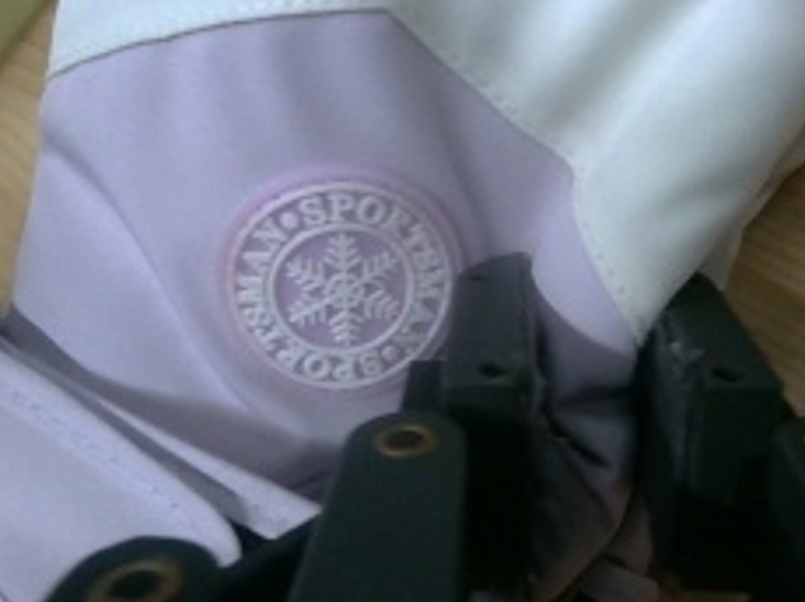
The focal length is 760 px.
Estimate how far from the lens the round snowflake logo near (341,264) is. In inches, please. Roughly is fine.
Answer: Approx. 3 inches.
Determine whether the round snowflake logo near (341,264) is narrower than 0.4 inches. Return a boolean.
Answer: False
